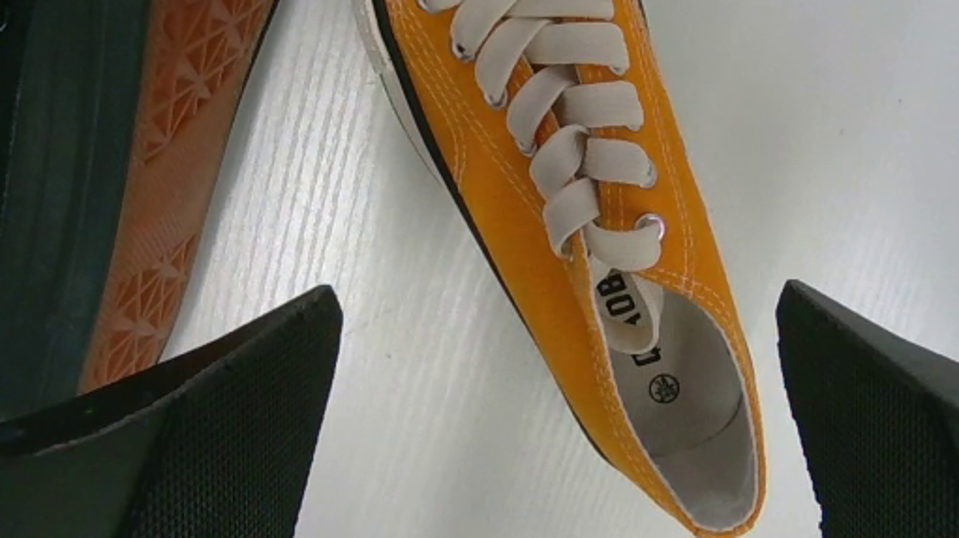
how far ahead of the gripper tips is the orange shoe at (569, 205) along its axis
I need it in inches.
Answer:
~1.9 inches
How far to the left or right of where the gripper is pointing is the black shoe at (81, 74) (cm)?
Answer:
Left 10.7 centimetres
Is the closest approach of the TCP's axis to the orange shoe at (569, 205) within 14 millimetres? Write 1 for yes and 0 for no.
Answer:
0
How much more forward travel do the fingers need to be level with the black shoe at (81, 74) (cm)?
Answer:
~4.9 centimetres
